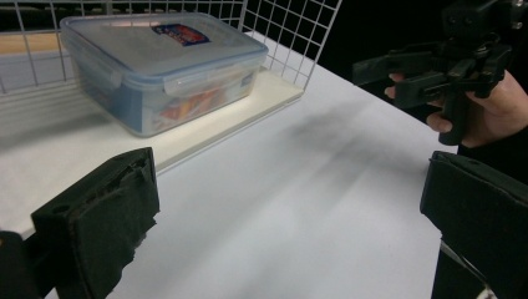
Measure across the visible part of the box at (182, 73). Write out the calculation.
Actual size: about 19.1 cm
Edges: (79, 78), (258, 70)
Size in pixels = sqrt((258 - 79)^2 + (78 - 70)^2) = 179 px
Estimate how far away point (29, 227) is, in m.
0.169
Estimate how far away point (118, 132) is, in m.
0.253
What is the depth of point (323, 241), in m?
0.244
